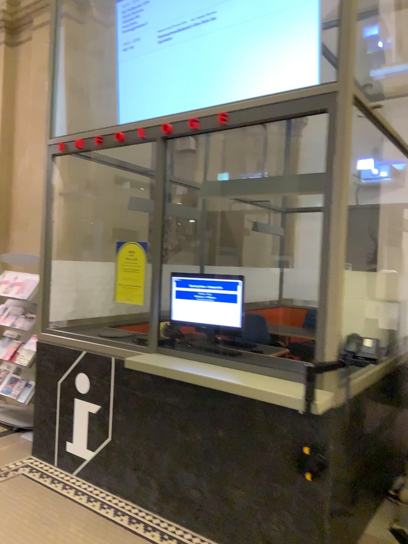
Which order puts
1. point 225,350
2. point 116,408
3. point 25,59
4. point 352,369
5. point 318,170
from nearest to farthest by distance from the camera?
point 352,369
point 318,170
point 225,350
point 116,408
point 25,59

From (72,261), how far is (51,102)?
1.31 metres

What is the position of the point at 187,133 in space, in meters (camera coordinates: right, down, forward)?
(-0.10, -0.82, 2.82)

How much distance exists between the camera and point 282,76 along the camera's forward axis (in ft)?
9.44

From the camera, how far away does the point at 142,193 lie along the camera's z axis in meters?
4.53

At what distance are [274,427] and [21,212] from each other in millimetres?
3796

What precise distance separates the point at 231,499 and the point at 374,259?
64.7 inches

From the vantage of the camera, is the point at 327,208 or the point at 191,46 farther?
the point at 191,46

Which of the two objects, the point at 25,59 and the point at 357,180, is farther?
the point at 25,59

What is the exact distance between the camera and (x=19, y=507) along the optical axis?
281 cm

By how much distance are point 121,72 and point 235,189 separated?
1.57 m

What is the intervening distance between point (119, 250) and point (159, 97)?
1273 mm

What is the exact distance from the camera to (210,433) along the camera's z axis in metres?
2.62

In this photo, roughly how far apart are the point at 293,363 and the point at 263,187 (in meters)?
1.09

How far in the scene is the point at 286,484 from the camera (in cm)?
233

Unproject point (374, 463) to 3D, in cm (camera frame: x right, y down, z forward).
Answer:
(111, 128, 294)

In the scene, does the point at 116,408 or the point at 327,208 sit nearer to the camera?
the point at 327,208

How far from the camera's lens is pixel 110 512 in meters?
2.83

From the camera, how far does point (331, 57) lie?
2.27 metres

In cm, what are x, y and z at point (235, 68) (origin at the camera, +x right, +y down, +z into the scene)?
(22, -135, 308)

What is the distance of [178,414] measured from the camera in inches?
109

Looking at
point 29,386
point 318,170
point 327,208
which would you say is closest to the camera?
point 327,208

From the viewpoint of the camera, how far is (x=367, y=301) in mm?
2811
